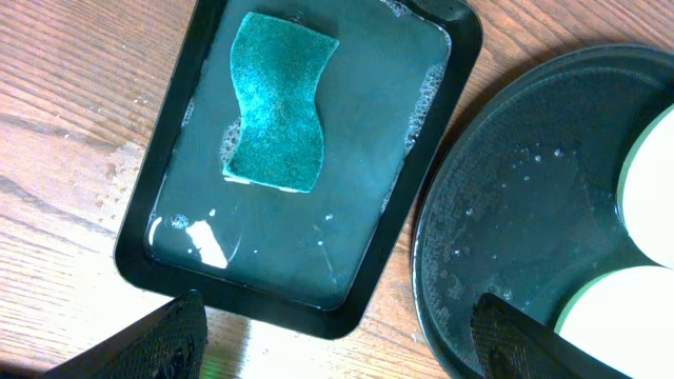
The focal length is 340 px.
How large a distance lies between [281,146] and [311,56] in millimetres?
69

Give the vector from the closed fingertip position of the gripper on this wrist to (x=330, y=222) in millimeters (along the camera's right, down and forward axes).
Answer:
(-7, -7, 193)

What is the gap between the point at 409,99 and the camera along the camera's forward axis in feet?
0.912

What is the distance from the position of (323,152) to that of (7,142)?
226 mm

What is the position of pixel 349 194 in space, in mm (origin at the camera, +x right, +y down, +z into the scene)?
(7, 3, 286)

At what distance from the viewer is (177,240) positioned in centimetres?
27.0

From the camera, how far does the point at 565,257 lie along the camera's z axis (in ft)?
1.094

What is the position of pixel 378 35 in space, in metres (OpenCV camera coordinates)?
(0.030, -0.121, 0.264)

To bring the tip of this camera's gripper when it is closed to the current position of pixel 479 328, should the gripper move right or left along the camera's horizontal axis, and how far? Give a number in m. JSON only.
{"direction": "right", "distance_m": 0.039}

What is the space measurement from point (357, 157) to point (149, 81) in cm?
16.6

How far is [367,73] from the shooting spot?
0.269 metres

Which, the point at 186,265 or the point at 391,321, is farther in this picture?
the point at 391,321

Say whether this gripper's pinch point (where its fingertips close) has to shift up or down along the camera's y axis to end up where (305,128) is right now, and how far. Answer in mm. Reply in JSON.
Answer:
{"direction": "up", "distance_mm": 79}

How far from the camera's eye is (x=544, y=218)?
0.322 m

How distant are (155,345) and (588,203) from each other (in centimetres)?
37.8

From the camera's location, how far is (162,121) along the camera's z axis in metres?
0.229

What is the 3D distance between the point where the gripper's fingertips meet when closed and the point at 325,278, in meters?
0.206

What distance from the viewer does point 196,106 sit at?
252mm

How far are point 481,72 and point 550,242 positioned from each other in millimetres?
176

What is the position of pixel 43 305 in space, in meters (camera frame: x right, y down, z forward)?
(-0.234, 0.091, 0.267)

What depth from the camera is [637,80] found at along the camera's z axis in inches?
12.09

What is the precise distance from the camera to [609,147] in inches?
12.52

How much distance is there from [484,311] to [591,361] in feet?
0.098

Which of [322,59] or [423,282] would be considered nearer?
[322,59]

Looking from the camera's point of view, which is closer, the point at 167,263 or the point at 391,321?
the point at 167,263
